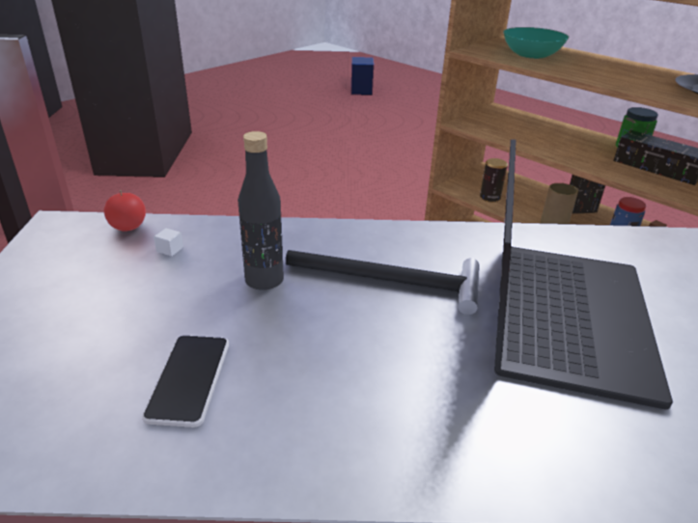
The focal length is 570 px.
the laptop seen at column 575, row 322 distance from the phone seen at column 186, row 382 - 52.4 cm
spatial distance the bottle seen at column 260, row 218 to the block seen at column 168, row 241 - 20.4 cm
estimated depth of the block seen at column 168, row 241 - 90.4 cm
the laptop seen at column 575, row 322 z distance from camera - 79.5 cm
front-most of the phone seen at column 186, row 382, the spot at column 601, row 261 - the phone seen at column 186, row 382
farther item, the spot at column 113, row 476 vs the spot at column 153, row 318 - the spot at column 153, row 318
